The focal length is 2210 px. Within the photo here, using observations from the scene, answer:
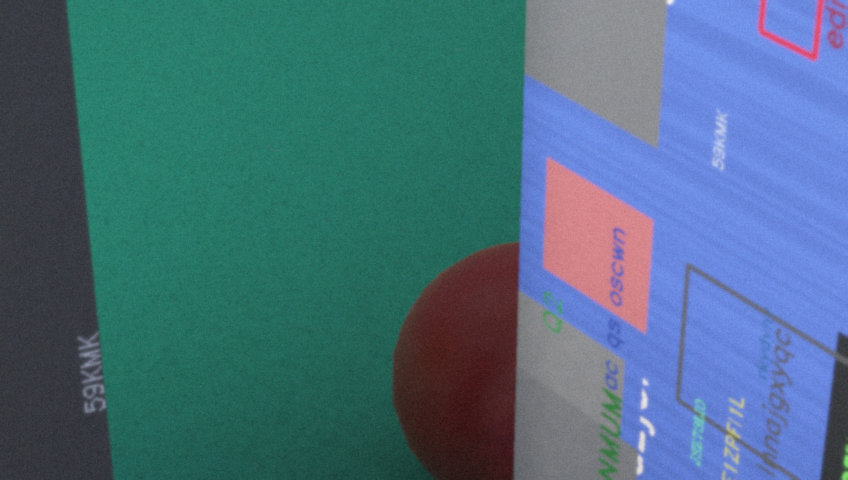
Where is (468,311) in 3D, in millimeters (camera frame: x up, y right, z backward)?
(-15, 9, -449)

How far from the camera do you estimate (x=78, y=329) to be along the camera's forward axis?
0.34m

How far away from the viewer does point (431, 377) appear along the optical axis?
1.473ft

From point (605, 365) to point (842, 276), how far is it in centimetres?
6.4

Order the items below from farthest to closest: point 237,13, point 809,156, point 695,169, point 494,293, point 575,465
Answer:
point 237,13 > point 494,293 > point 575,465 > point 695,169 > point 809,156

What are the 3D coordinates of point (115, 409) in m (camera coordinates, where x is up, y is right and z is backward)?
(-0.039, -0.071, -0.506)

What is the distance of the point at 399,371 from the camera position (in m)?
0.46

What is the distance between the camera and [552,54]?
13.86 inches

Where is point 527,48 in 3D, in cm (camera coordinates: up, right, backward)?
(3.1, 1.7, -35.7)

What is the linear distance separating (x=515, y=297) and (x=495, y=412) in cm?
2.4

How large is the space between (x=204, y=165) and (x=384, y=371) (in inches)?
4.21

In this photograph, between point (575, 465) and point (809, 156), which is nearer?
point (809, 156)

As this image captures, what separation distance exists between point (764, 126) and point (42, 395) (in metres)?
0.12

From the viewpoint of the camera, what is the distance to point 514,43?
65.8 cm

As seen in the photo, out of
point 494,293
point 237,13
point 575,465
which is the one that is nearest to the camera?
point 575,465

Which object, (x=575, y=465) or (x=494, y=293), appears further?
(x=494, y=293)

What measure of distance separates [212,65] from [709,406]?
1.060ft

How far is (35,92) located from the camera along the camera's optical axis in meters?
0.31

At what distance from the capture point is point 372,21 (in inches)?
26.36

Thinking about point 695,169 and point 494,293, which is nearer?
point 695,169

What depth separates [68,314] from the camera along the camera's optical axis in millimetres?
333

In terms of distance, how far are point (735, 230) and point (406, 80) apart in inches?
12.38

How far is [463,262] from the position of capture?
1.526 feet
